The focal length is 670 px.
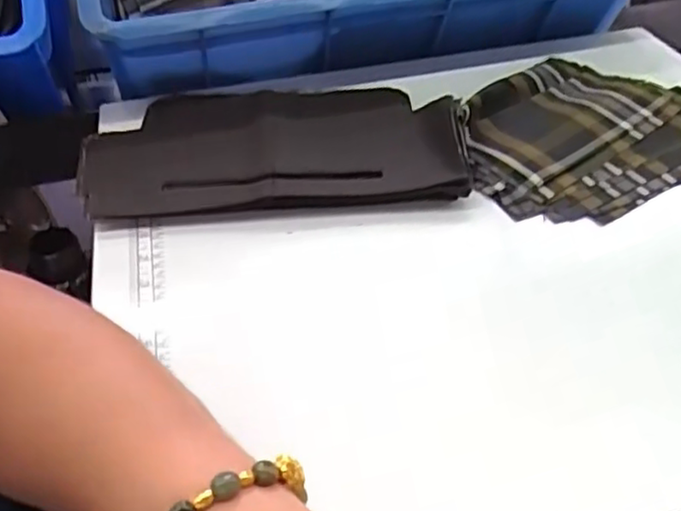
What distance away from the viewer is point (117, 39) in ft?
1.757

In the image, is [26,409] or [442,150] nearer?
[26,409]

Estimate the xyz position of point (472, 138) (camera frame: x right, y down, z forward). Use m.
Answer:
(0.101, -0.089, 0.513)

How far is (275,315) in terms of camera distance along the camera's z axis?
0.497 m

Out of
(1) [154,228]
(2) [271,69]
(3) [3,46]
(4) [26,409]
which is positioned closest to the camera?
(4) [26,409]

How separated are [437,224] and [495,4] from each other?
0.865ft

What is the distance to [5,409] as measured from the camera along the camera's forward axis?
0.885ft

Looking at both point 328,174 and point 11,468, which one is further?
point 328,174

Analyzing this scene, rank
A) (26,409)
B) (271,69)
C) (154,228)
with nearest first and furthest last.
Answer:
(26,409), (154,228), (271,69)

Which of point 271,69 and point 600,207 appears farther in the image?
point 271,69

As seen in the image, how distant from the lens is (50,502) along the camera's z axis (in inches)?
11.28

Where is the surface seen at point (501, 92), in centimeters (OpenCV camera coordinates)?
(13.2, -13.4, 55.1)

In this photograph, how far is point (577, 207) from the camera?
18.35 inches

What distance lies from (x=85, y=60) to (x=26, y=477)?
53.6 centimetres

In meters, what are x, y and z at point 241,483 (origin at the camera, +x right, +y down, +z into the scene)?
(-0.037, 0.084, 0.248)

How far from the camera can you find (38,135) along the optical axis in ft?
1.942

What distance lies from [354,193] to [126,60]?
238 millimetres

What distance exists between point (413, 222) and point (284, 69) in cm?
23.5

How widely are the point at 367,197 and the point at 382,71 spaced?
8.04 inches

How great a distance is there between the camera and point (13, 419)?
26.8 cm

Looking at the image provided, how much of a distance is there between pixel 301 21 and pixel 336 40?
4.4 centimetres

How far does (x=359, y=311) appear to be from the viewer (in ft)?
1.614

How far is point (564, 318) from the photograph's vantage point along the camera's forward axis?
488mm
